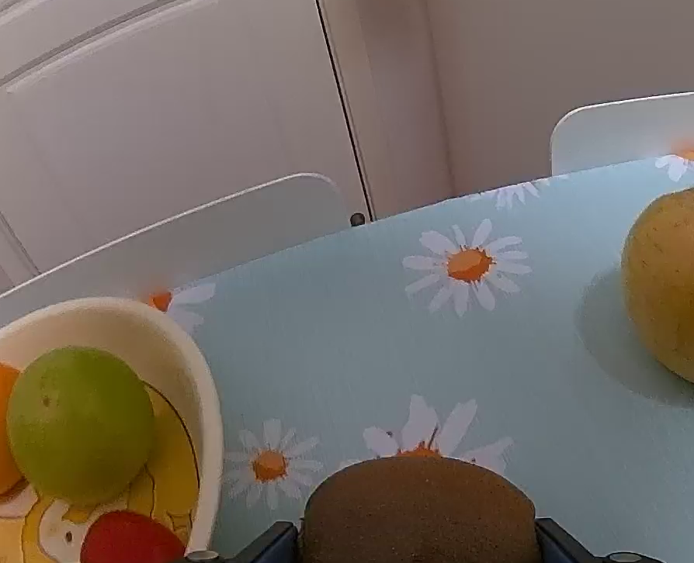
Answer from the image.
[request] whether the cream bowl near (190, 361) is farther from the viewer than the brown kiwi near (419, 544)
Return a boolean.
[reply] True
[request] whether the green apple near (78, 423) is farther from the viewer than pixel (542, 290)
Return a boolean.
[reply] False
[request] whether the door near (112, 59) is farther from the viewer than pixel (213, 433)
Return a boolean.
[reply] True
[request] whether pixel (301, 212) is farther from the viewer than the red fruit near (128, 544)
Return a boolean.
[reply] True
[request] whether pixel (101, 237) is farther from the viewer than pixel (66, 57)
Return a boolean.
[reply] True
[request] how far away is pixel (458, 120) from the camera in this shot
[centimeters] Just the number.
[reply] 107.4
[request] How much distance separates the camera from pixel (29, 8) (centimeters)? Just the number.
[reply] 85.8
